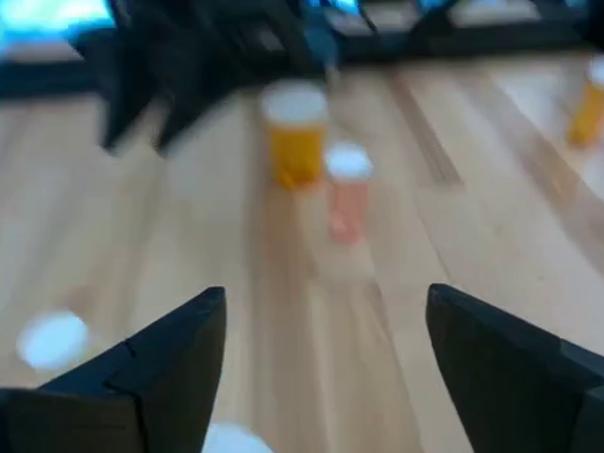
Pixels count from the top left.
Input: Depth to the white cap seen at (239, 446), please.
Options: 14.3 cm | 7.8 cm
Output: 14.3 cm
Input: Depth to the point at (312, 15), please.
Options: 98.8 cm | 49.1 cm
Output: 49.1 cm
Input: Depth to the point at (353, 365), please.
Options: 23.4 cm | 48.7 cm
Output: 23.4 cm
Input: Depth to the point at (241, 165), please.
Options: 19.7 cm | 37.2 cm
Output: 37.2 cm
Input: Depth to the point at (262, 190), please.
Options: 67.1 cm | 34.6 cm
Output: 34.6 cm
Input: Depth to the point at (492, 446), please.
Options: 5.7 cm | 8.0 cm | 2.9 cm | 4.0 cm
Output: 8.0 cm
